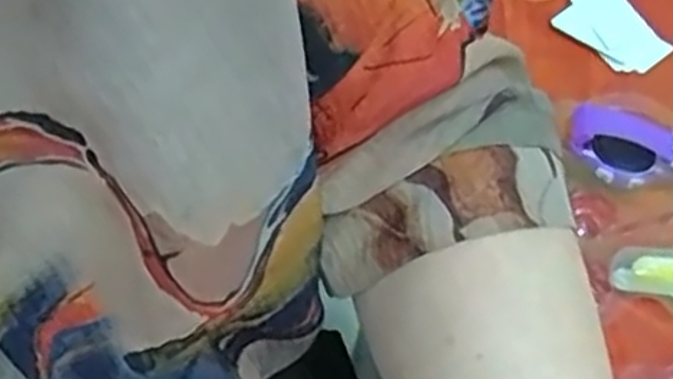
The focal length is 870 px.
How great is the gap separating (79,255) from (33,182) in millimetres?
26

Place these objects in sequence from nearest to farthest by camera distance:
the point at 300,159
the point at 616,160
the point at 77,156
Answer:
1. the point at 77,156
2. the point at 300,159
3. the point at 616,160

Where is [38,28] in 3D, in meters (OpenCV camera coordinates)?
(-0.068, -0.037, 0.209)

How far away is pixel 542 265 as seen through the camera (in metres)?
0.251

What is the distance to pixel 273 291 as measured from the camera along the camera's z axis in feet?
0.889

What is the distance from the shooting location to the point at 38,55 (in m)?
0.213

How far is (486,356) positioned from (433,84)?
82 mm

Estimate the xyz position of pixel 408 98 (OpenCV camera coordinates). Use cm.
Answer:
(2.2, -2.7, 25.8)

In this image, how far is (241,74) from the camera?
237mm

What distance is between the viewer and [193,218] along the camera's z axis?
0.756ft

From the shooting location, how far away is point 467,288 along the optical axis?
0.812 feet

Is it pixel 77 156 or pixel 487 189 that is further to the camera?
pixel 487 189

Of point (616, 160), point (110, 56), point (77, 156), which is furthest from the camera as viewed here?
point (616, 160)

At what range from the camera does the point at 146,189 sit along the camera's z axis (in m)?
0.222

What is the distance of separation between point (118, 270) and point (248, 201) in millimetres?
40

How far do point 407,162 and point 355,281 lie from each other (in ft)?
0.161

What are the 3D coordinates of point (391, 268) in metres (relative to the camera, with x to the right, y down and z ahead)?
(0.017, 0.025, 0.273)

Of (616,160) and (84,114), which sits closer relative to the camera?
(84,114)

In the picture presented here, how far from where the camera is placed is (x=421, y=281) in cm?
26.0

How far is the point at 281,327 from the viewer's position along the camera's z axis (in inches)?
11.87

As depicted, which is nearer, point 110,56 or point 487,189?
point 110,56

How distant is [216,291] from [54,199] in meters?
0.050

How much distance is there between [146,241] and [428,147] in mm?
89
